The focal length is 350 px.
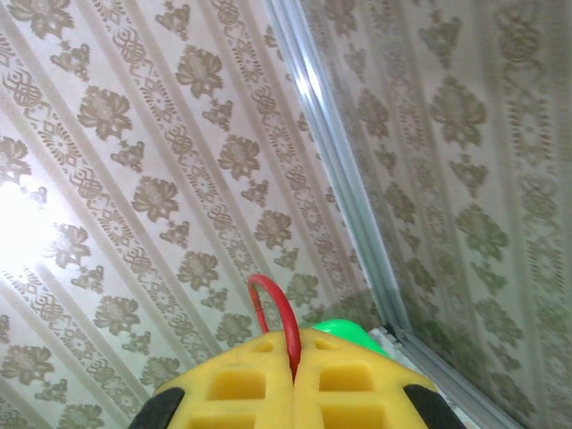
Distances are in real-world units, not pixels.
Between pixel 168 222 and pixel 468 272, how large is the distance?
42.6 centimetres

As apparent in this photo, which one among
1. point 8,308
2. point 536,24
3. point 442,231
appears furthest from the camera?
point 8,308

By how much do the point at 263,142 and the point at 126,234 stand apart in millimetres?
250

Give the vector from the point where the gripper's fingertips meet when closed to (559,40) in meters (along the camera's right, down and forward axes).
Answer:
(0.173, -0.147, 0.129)

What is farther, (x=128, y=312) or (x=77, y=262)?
(x=128, y=312)

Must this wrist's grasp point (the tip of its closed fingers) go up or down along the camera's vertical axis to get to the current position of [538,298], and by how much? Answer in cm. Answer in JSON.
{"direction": "down", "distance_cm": 5.0}

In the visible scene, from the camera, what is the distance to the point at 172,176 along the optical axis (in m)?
0.518

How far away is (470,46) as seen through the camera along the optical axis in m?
0.281

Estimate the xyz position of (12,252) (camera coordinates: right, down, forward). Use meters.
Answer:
(-0.379, 0.052, 0.472)

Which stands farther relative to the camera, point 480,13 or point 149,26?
point 149,26

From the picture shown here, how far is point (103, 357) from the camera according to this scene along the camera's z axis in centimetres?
55.2

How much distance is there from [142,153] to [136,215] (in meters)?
0.093

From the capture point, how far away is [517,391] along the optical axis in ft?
1.523

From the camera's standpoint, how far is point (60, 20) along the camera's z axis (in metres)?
0.426

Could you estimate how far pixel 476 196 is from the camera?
0.357m

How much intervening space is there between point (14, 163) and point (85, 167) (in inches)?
3.19

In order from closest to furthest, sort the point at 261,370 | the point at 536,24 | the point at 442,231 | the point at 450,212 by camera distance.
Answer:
the point at 261,370 < the point at 536,24 < the point at 450,212 < the point at 442,231

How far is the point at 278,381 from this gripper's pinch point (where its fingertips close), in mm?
27

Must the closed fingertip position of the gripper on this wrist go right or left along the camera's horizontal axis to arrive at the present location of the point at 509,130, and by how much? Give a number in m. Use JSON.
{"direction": "right", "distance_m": 0.182}

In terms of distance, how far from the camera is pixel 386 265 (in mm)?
653

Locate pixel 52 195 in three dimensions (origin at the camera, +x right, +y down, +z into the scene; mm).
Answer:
(-322, -26, 471)

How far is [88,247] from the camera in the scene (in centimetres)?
50.3

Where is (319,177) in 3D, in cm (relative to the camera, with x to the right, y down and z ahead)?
(5.3, -6.3, 60.1)

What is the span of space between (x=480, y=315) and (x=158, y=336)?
48.8 centimetres

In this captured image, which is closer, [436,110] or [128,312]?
[436,110]

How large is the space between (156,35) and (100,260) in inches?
12.96

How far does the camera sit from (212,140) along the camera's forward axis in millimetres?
525
